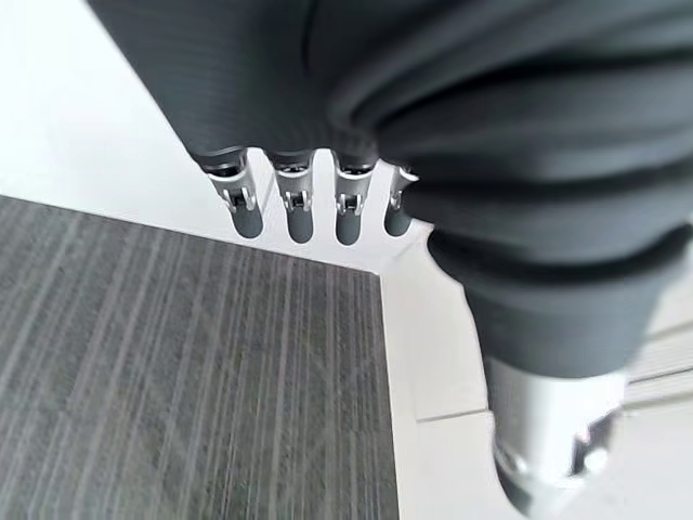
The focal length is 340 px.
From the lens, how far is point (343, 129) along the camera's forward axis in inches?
2.70

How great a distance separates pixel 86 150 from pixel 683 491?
3.003 ft

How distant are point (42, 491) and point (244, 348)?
14.14 inches

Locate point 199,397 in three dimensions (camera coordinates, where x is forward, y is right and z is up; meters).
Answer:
(0.627, -0.283, -0.219)

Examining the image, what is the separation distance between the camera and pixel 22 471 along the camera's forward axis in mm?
484

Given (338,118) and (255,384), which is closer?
(338,118)

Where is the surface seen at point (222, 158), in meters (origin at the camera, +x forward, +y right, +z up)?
(0.108, -0.042, 0.040)

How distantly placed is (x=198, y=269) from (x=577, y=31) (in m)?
0.79

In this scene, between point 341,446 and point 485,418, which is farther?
point 341,446

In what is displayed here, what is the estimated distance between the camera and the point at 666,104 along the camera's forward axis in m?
0.04

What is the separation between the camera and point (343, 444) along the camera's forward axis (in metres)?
0.69

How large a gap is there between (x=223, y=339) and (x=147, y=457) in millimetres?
232

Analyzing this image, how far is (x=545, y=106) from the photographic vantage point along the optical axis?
39 mm

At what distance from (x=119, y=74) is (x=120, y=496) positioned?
63.4cm

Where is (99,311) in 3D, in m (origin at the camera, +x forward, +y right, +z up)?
(0.625, -0.470, -0.058)

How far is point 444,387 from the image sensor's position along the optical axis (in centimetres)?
61.0

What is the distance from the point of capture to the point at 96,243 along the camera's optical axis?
67.8 cm

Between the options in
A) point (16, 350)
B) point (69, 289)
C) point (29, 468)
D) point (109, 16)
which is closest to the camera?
point (109, 16)

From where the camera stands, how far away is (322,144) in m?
0.08

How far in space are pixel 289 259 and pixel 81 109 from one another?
1.555ft

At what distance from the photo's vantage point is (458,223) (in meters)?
0.05

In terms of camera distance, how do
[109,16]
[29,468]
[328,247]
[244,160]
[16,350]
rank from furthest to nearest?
[328,247], [16,350], [29,468], [244,160], [109,16]

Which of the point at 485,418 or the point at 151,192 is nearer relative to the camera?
the point at 485,418
